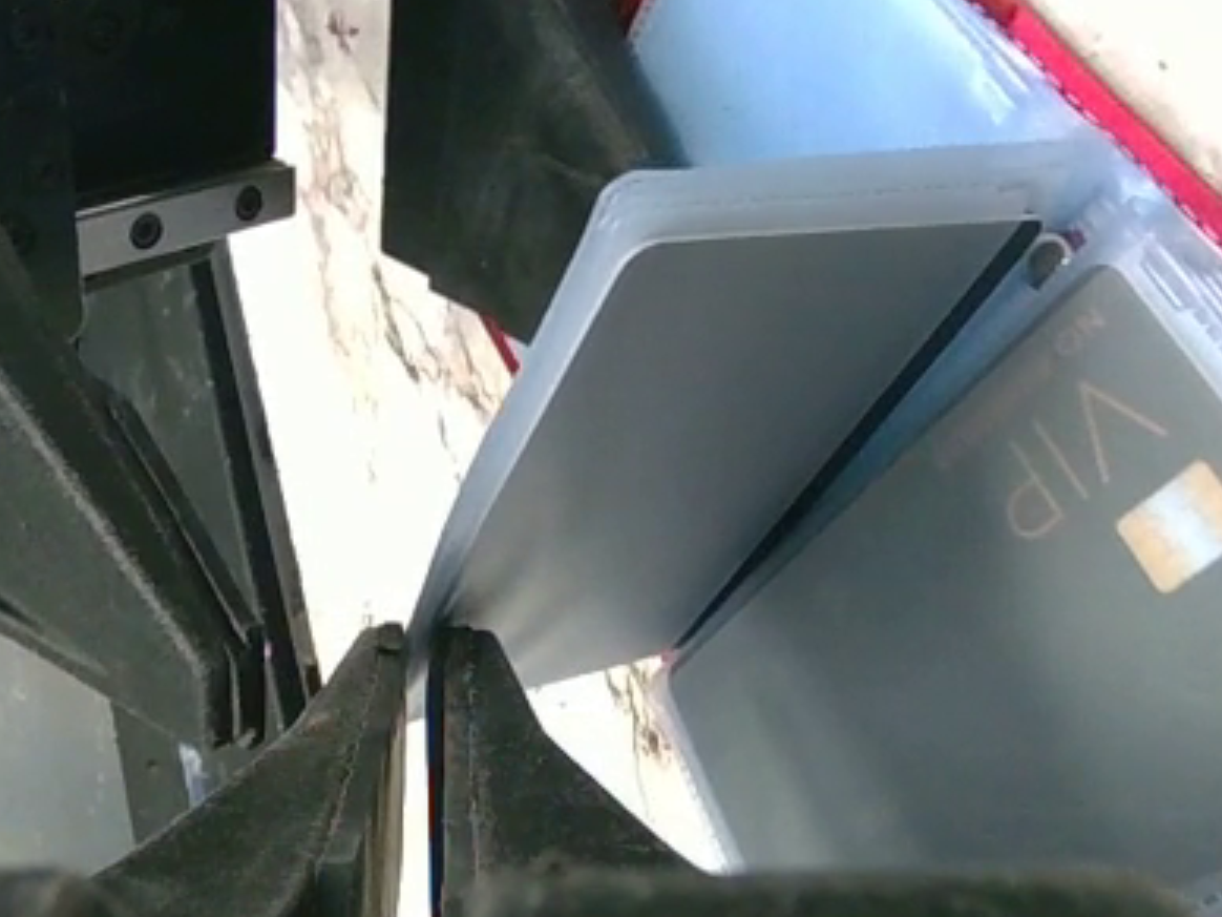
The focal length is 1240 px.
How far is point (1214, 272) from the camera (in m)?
0.12
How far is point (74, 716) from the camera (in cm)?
47.1
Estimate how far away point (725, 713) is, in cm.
17.4
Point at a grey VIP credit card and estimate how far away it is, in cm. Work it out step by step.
Location: (1078, 641)
Edges: (873, 487), (1186, 886)
Size in the image = sqrt((1186 - 873)^2 + (886 - 487)^2) = 507 px
Actual size: about 5.4 cm
Depth = focal length * actual size / size in the image = 1240 * 5.4 / 507 = 13.2 cm
